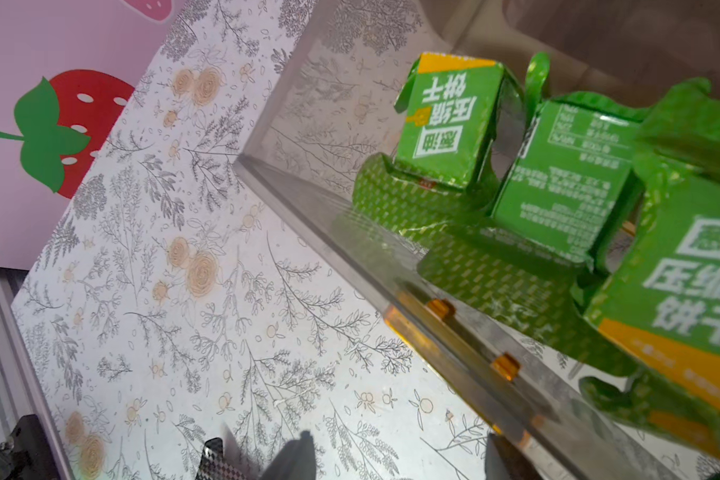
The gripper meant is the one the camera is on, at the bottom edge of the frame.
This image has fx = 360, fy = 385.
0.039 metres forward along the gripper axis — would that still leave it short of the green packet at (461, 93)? Yes
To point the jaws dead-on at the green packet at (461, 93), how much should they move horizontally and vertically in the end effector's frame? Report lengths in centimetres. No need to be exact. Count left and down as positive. (-2, -8)
